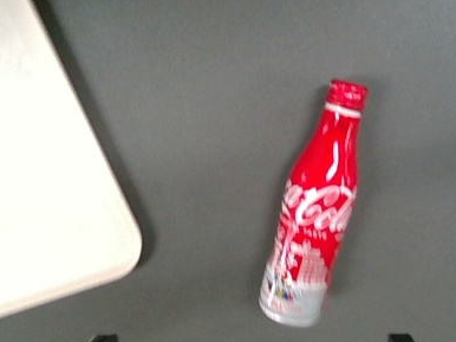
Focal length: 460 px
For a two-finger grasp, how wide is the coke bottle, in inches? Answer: 2.0
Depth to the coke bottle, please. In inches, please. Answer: 12.5
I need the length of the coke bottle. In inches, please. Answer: 7.4
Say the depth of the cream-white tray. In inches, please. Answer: 13.7
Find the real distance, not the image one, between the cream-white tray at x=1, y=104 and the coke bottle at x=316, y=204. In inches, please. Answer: 9.9
